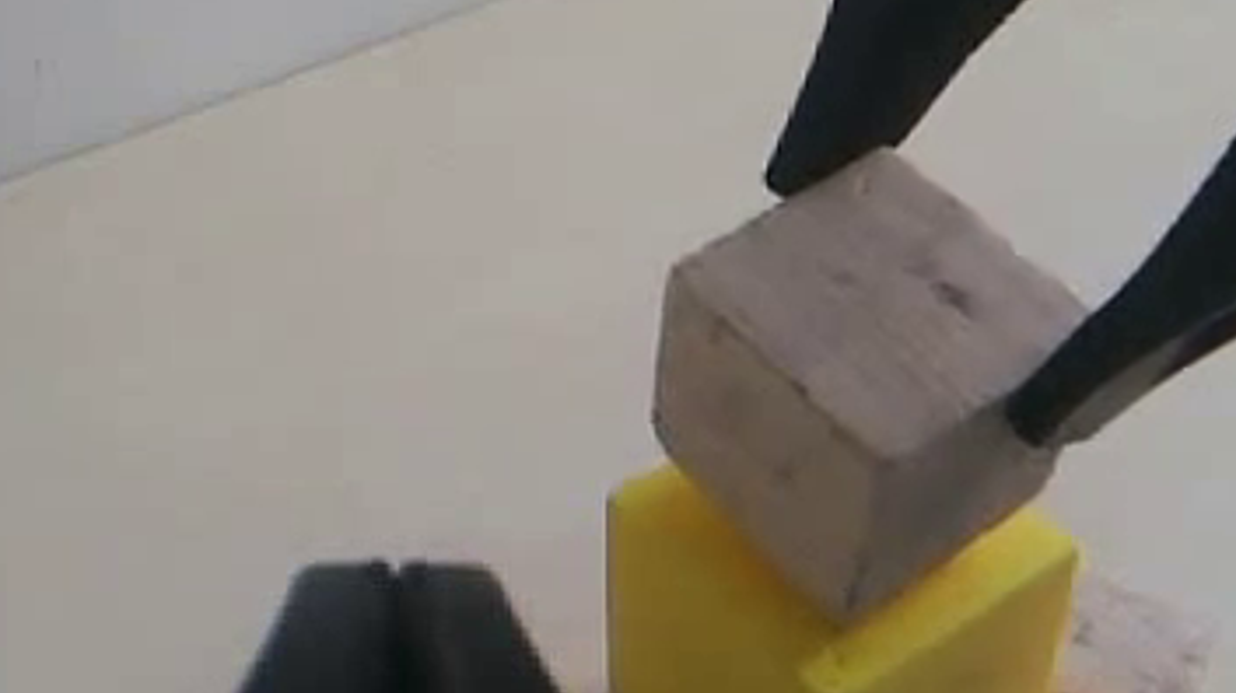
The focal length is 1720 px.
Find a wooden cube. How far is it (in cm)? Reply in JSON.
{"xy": [845, 344], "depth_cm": 28.5}
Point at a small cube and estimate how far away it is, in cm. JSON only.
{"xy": [1125, 680], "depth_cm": 40.9}
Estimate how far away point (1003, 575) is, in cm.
30.8
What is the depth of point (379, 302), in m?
0.608
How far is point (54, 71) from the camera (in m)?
0.675
